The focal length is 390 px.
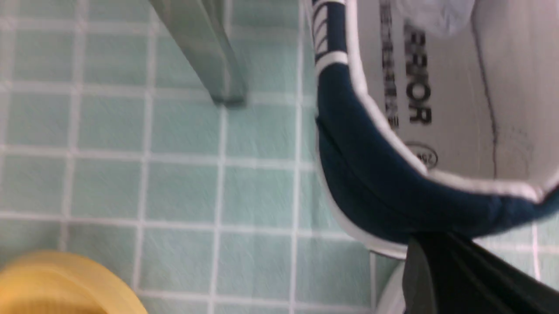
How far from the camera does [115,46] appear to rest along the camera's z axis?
0.275 m

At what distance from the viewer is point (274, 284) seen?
0.241 meters

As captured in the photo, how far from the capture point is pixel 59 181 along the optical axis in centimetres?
26.0

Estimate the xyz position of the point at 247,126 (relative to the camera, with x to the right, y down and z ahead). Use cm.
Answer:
(-2.2, -2.3, 25.9)

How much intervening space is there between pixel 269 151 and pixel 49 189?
5.78 inches

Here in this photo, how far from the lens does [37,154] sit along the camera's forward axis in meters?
0.265

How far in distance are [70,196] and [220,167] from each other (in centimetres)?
10.0

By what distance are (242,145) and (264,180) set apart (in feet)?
0.089

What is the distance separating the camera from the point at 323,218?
246 mm

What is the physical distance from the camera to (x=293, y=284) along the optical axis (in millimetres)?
241

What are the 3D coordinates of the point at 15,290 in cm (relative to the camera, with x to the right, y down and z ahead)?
(-15.0, 7.3, 22.2)

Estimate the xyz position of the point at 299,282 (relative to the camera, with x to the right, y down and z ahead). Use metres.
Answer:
(0.011, 0.074, 0.241)

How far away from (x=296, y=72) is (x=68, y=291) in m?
0.189

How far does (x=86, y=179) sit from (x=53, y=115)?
0.170 feet

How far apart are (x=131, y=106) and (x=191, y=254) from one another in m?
0.108

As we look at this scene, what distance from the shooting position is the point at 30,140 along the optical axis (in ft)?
0.875

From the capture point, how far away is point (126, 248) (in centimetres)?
25.0

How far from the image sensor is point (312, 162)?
25.2 centimetres
